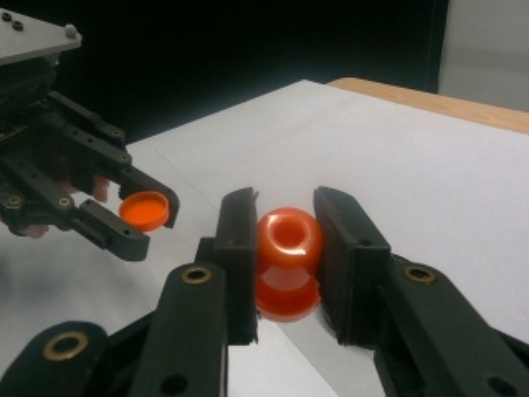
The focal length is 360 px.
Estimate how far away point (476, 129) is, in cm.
38.7
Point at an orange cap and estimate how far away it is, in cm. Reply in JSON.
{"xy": [146, 209], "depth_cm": 19.9}
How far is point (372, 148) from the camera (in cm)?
39.2
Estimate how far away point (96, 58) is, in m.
0.691
